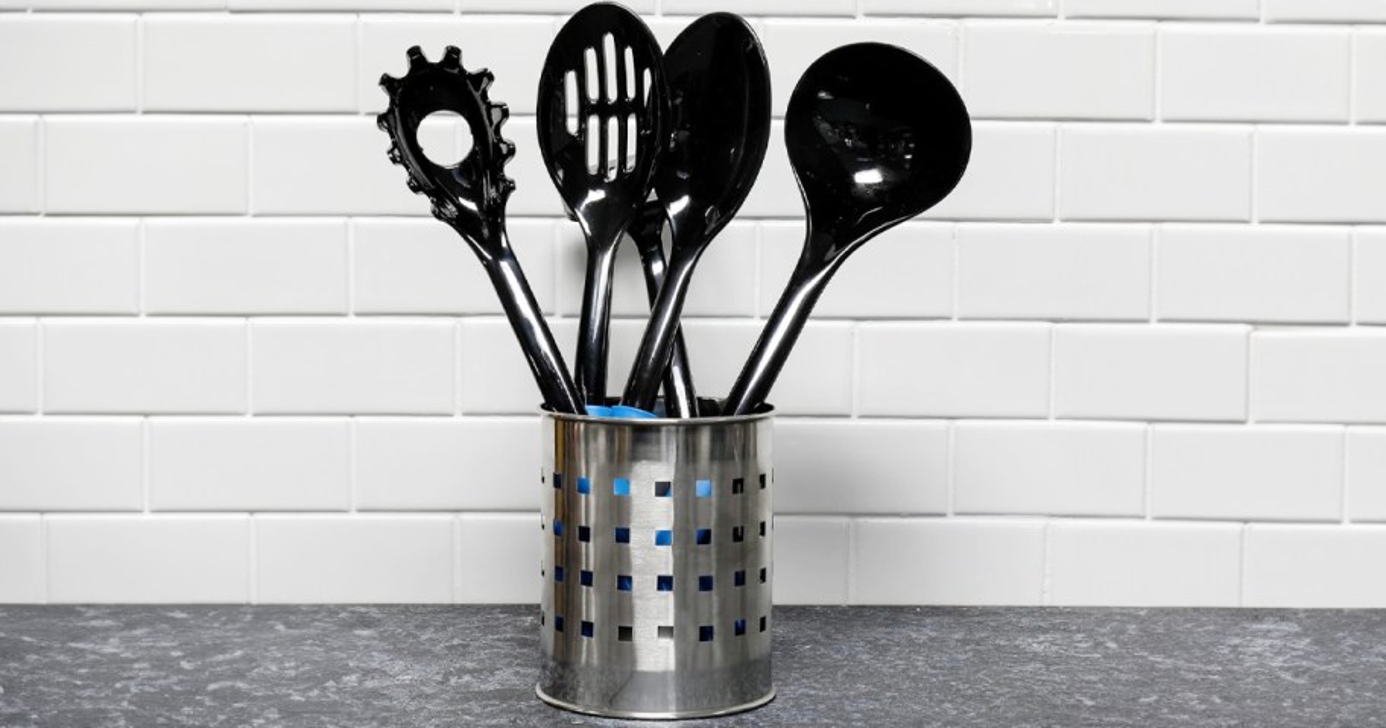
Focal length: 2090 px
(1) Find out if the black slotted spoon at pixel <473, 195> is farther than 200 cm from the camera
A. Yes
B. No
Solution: B.
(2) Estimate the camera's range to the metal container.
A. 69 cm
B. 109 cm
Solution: B.
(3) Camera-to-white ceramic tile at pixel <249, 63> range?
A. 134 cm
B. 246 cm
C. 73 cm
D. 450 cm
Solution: A.
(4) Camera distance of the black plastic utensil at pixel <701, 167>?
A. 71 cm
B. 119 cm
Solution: B.
